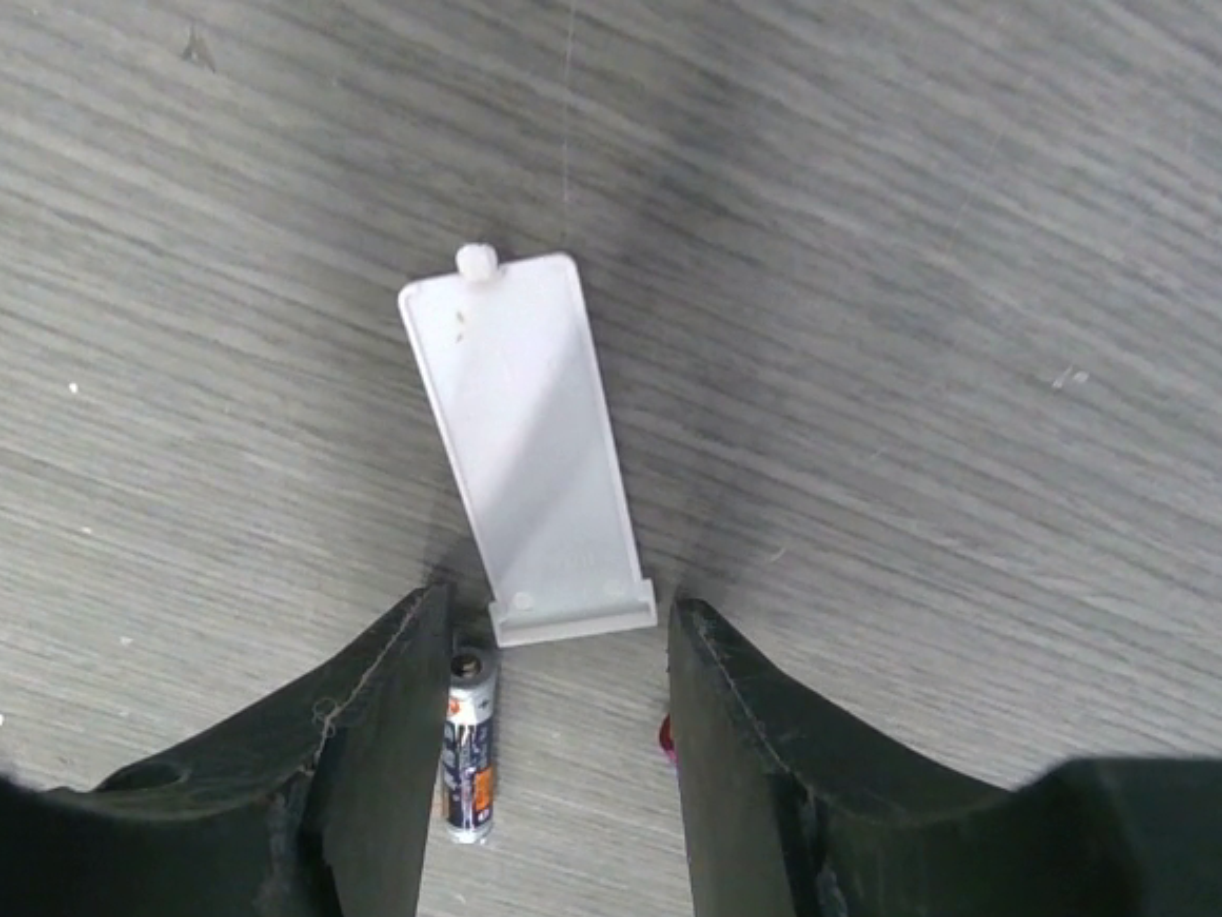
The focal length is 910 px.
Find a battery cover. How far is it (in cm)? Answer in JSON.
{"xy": [498, 317], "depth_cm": 12.2}
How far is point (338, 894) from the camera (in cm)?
7.6
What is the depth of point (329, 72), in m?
0.105
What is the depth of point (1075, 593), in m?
0.147
